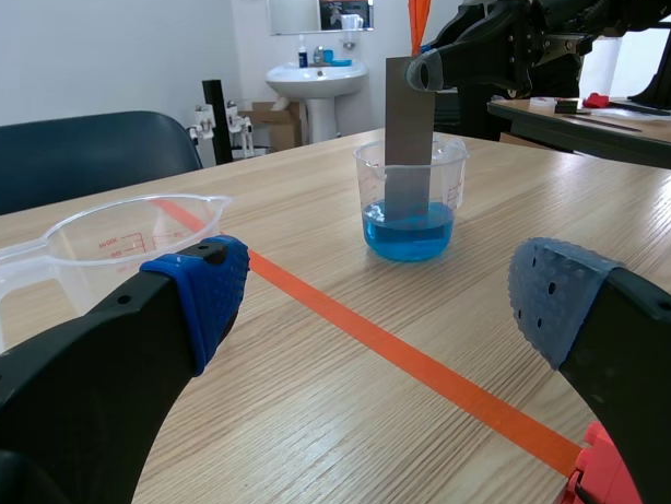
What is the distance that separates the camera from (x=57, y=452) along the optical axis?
0.06 metres

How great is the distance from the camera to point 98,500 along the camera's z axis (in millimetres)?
68

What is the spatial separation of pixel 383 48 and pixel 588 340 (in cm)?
258.5

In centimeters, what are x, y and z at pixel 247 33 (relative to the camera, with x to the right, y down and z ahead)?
(-48.8, -121.4, 240.1)

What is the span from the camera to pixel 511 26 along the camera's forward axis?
316mm

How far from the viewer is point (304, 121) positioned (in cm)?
251.7

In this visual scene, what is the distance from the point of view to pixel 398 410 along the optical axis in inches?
8.72

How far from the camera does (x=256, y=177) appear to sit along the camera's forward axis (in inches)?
24.38

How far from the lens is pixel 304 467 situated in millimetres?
193

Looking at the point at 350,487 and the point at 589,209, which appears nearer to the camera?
the point at 350,487

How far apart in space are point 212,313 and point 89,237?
0.23 m

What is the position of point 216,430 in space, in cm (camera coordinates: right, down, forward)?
(-6.0, 9.0, 21.4)

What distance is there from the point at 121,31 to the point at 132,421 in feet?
7.14

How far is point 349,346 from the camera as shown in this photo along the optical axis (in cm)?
27.1

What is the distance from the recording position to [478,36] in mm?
316

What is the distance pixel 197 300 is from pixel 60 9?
2055mm

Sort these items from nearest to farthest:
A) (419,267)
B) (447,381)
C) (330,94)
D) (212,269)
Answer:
(212,269), (447,381), (419,267), (330,94)

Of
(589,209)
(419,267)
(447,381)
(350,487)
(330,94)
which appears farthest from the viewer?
(330,94)

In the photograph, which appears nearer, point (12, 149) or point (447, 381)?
point (447, 381)

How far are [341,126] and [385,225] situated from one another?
2.41 meters

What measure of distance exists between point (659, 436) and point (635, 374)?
0.035 feet

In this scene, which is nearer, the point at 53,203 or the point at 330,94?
the point at 53,203

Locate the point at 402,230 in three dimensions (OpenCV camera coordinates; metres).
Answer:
(0.054, -0.018, 0.350)
